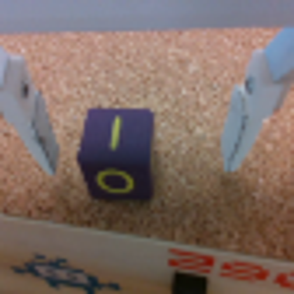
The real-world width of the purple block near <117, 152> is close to 0.03 m.
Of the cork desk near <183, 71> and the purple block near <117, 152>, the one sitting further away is the cork desk.
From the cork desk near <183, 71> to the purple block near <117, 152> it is 0.11 m.
